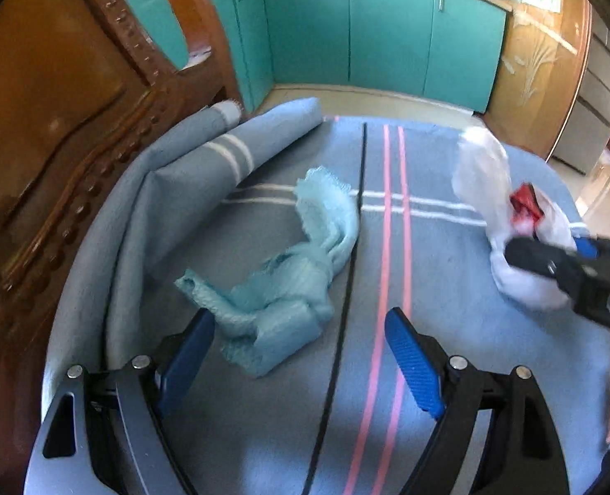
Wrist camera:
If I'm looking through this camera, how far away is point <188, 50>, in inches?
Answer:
Roughly 6.7 inches from the viewpoint.
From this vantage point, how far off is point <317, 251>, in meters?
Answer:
Point <317, 251> sits about 0.126 meters away.
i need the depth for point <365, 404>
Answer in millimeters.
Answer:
Estimated at 105 millimeters.
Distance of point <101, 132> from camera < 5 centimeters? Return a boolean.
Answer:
False
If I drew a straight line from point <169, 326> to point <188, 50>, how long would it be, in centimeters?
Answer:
My estimate is 24.5 centimeters.
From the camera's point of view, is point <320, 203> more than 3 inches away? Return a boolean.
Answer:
True
